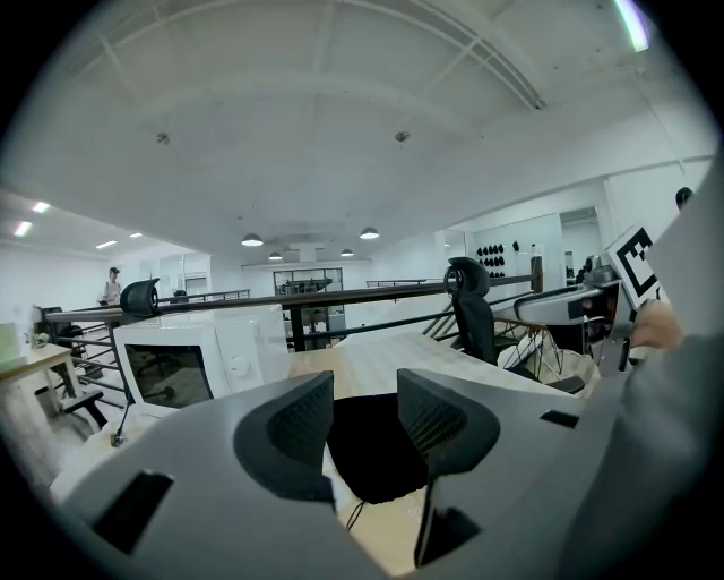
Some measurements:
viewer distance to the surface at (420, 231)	434.9 centimeters
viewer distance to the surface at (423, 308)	285.1 centimeters
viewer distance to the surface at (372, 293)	98.1 centimeters
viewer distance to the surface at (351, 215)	497.3 centimeters
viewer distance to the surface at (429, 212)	378.2 centimeters
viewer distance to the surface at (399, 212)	466.8 centimeters
